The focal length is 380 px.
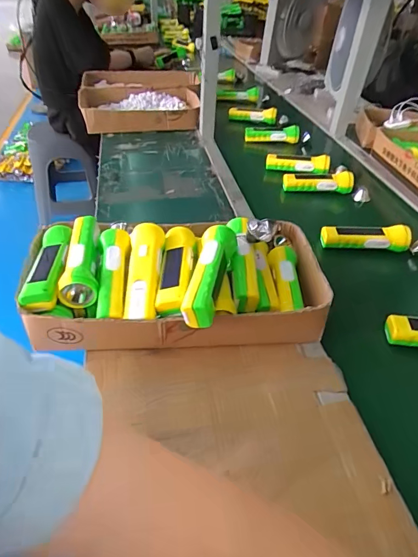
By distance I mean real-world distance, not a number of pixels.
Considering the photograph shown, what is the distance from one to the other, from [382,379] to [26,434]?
0.558 metres

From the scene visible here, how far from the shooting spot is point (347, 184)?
0.906 metres

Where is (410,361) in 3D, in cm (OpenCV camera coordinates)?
(30.9, 12.7, 58.3)

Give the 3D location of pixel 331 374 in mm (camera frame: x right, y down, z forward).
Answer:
(165, 130, 513)

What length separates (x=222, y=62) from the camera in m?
2.582

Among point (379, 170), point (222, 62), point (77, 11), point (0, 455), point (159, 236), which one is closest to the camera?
point (0, 455)

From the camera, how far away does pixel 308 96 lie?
62.71 inches

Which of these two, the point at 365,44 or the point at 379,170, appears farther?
the point at 365,44

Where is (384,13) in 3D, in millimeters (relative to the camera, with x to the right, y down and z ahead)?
(503, -761, 1088)

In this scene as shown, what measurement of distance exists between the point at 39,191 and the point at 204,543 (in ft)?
6.591

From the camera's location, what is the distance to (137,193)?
2.911 feet

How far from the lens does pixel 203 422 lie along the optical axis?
46.2cm

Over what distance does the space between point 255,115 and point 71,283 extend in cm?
103.5

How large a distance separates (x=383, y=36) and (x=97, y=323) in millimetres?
1345

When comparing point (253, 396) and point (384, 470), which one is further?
point (253, 396)

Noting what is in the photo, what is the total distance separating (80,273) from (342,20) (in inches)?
55.49

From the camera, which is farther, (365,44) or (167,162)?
(365,44)

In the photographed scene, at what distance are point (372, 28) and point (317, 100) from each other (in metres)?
0.488

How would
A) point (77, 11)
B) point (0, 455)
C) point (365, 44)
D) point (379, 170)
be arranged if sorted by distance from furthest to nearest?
point (77, 11), point (365, 44), point (379, 170), point (0, 455)

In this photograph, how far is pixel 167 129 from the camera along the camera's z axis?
1183 millimetres

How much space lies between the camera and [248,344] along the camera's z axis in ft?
1.787

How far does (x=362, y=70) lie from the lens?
1.204 metres

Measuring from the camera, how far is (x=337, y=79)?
4.899ft
